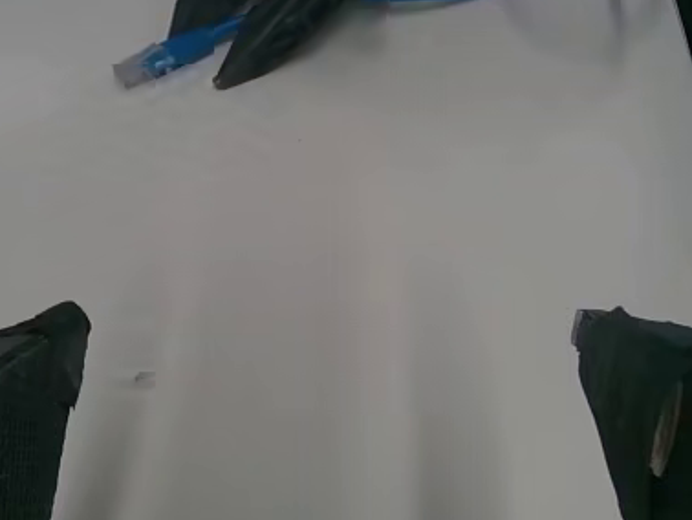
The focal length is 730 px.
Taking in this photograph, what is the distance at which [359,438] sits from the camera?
0.594ft

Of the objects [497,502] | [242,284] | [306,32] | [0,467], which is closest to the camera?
[0,467]

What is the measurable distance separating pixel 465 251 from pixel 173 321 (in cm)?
8.8

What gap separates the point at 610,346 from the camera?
94 mm

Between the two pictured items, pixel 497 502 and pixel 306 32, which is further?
pixel 306 32

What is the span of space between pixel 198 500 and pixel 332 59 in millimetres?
170

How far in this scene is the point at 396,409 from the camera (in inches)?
7.34

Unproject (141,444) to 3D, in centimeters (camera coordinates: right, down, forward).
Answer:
(-5.1, 4.7, 17.8)

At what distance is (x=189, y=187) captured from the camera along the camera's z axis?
9.17 inches

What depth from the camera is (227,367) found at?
19.2 cm

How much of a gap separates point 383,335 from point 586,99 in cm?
12.2

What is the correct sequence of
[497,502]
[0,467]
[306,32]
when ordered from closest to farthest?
1. [0,467]
2. [497,502]
3. [306,32]

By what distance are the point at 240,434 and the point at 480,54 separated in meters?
0.170

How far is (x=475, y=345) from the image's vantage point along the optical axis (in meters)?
0.199

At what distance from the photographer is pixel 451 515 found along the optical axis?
0.170m

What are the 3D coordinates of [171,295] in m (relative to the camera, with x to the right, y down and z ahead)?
(-0.051, 0.011, 0.206)

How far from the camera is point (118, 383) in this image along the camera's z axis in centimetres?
18.8

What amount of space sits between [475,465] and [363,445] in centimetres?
2.7

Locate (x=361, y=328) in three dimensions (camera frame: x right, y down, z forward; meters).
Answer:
(0.004, 0.019, 0.201)

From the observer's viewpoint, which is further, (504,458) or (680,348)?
(504,458)

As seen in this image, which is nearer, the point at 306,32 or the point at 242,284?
the point at 242,284

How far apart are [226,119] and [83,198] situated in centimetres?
5.7

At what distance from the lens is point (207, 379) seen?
0.621 feet
